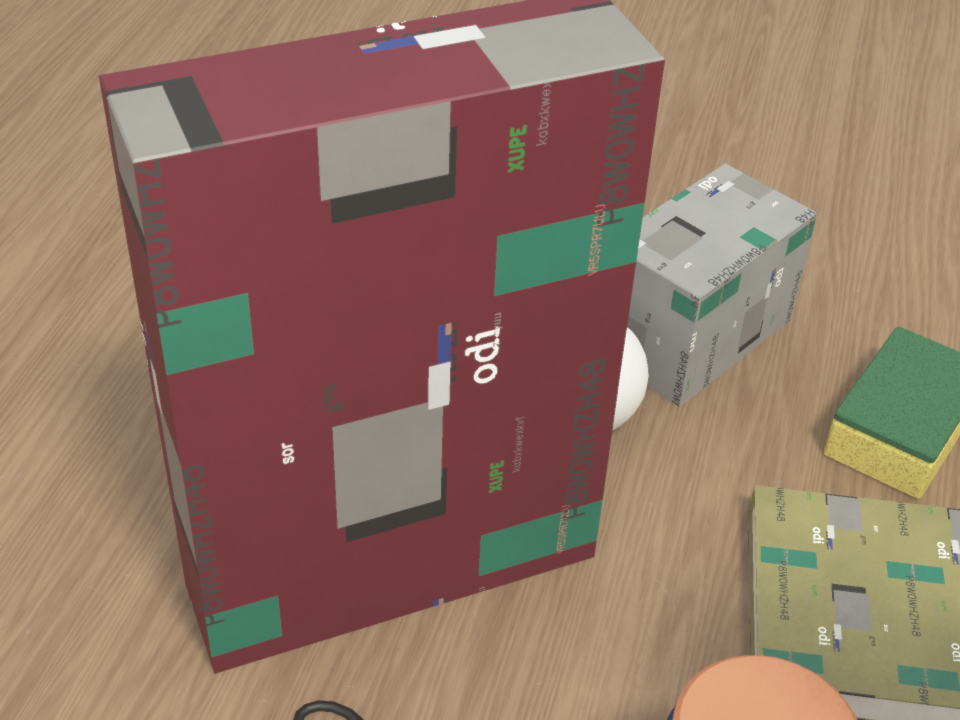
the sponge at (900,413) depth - 743 millimetres
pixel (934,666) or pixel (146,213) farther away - pixel (934,666)
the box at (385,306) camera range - 541 millimetres
